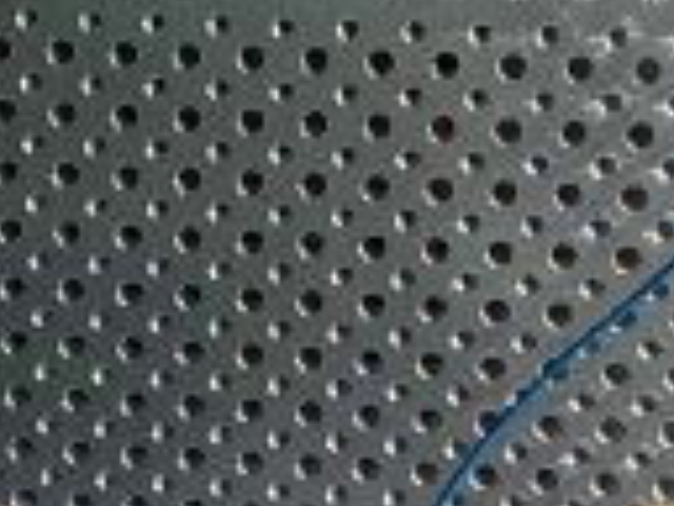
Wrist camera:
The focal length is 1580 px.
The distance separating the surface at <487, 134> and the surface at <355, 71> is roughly 45 millimetres.
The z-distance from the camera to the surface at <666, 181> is 494 millimetres.
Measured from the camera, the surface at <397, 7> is 482 millimetres away.
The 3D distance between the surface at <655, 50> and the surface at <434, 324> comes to 110 millimetres.
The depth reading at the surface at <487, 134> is 493 millimetres.
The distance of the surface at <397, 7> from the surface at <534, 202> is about 75 millimetres.
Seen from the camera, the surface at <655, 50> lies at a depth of 480 millimetres.
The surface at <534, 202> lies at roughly 499 millimetres from the camera.
